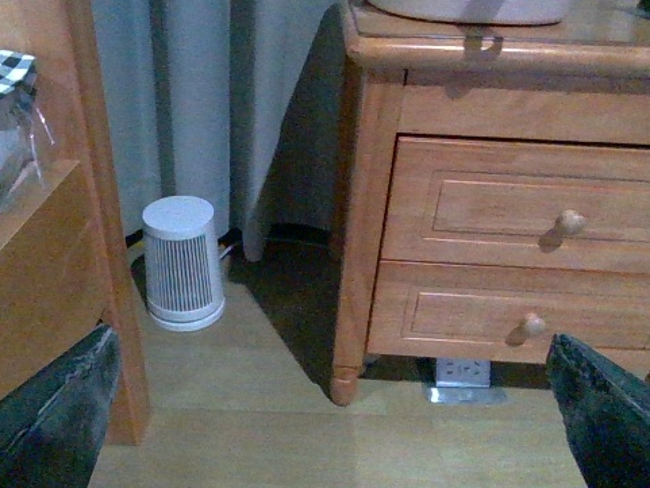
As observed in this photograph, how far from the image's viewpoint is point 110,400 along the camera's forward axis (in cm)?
9.1

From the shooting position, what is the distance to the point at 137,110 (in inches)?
34.29

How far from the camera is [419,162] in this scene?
55.9 cm

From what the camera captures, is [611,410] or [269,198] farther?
[269,198]

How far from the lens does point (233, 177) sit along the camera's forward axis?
974 mm

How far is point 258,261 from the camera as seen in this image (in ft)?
3.442

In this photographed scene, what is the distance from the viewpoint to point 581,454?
0.095 meters

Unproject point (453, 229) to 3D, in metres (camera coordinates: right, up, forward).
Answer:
(0.139, 0.017, 0.601)

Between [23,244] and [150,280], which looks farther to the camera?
[150,280]

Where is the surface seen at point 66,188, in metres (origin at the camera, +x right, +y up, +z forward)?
(-0.218, 0.047, 0.439)

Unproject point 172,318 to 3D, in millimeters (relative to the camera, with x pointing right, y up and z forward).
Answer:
(-252, -122, 873)

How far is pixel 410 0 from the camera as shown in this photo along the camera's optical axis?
55.2 cm

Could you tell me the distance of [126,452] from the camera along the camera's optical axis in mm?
681

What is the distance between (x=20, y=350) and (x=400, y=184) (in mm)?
385

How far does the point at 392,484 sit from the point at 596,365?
65.1 centimetres

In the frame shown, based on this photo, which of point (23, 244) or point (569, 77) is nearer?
point (23, 244)

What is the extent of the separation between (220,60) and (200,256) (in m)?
0.312

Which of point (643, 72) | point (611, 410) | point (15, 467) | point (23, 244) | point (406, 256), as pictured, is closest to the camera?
point (15, 467)

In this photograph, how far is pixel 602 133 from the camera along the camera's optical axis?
542 millimetres

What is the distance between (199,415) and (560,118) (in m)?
0.576

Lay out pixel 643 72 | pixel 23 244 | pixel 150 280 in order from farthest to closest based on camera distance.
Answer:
1. pixel 150 280
2. pixel 643 72
3. pixel 23 244

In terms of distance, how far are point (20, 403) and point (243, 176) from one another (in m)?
0.893

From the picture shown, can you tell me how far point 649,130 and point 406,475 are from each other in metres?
0.476
